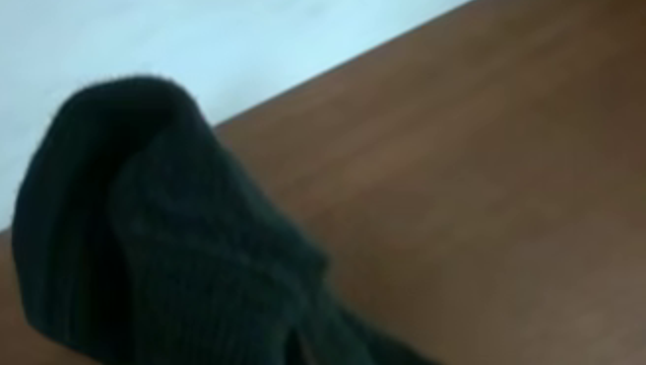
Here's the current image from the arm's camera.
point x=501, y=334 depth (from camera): 22 in.
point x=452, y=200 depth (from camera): 25 in.
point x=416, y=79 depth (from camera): 28 in.
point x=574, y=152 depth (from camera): 25 in.
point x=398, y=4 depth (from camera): 27 in.
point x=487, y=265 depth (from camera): 23 in.
